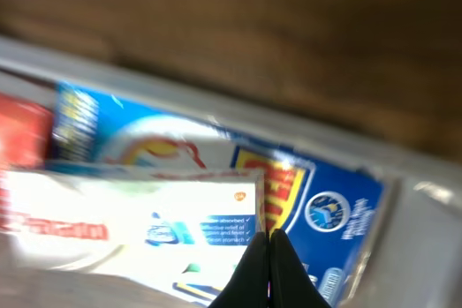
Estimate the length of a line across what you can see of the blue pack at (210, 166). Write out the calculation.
Physical size: about 17.9 cm
Edge pixels: (59, 86), (362, 247)
Size in pixels = sqrt((362 - 59)^2 + (247 - 86)^2) = 343 px
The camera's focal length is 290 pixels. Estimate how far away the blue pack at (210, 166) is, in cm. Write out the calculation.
Depth = focal length * physical size / size in pixels = 290 * 17.9 / 343 = 15.1 cm
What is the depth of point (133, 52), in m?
0.175
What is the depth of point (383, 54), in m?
0.164
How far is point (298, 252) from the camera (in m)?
0.152
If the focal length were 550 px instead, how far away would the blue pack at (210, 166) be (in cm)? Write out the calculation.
Depth = focal length * physical size / size in pixels = 550 * 17.9 / 343 = 28.7 cm
